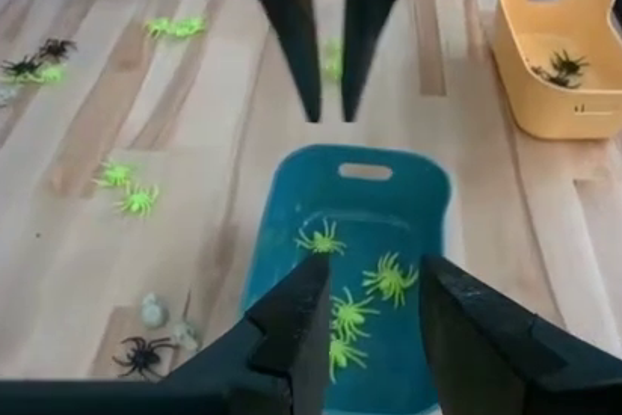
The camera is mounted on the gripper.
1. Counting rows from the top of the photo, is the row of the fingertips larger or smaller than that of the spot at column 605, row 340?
smaller
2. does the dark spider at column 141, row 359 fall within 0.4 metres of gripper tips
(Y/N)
Y
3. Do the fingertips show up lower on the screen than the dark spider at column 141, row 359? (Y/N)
N
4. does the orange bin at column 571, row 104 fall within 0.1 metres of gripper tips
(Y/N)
N
